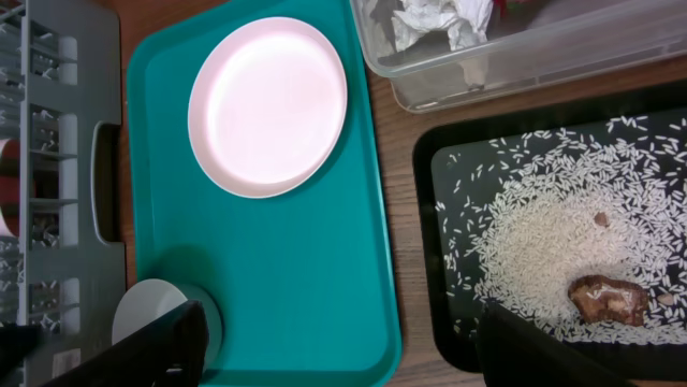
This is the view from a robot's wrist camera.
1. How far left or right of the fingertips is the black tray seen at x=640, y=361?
Right by 21.4 centimetres
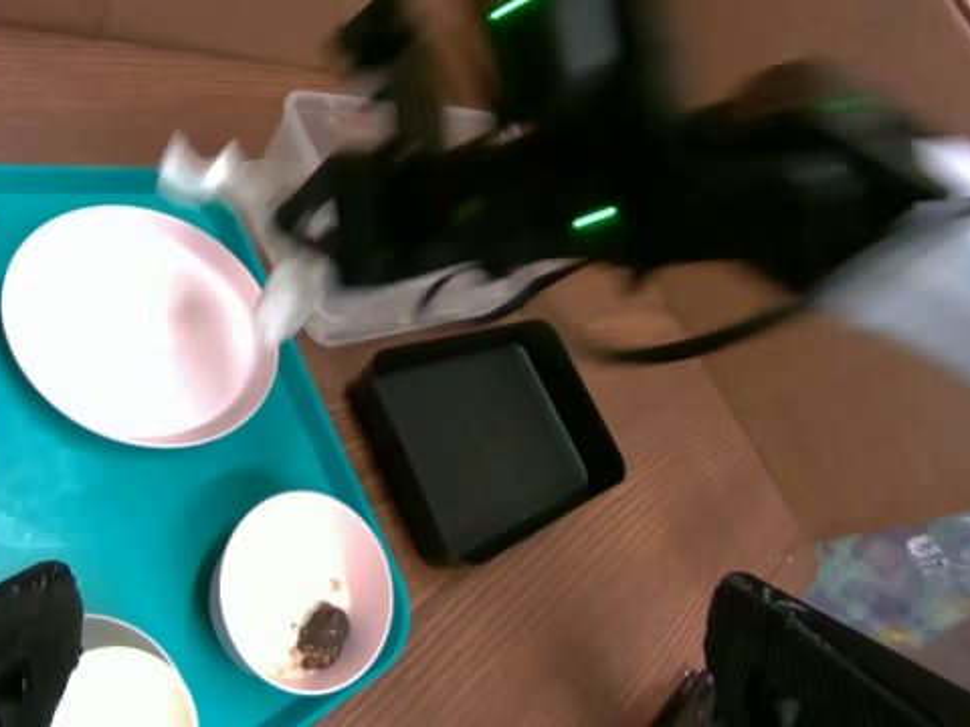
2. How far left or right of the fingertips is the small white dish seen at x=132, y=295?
Left by 18.7 centimetres
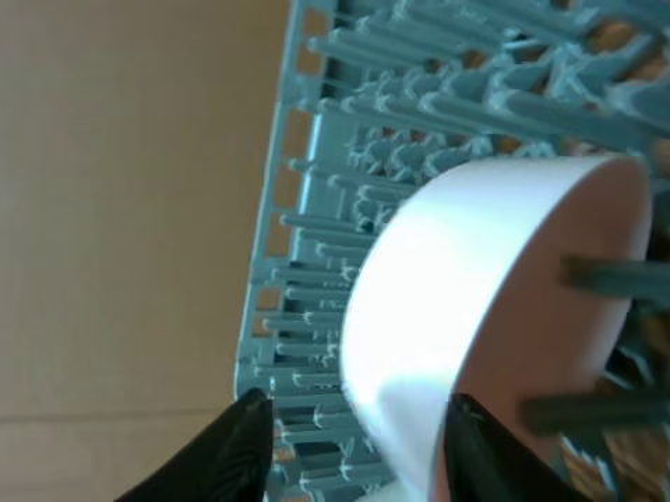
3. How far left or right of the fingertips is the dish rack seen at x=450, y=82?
Right by 6.1 centimetres
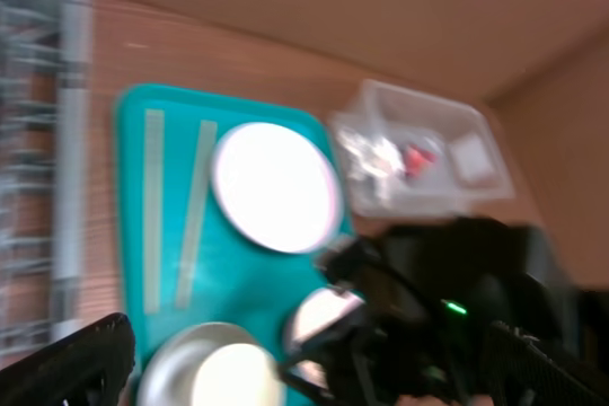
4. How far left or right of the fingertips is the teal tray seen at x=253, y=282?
Left by 6.7 centimetres
